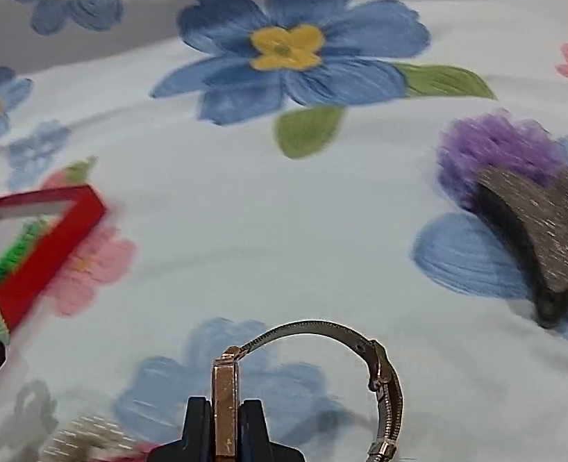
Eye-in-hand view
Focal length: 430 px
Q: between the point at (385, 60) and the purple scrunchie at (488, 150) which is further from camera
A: The point at (385, 60).
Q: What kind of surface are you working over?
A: a white floral-print cloth
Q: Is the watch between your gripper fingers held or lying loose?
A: held in the gripper
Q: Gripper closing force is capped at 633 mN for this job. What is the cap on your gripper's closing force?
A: 633 mN
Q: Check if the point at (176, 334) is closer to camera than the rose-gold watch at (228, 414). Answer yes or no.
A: No.
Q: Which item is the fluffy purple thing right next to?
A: The fluffy purple thing is next to a sparkly grey-brown object with a dark edge.
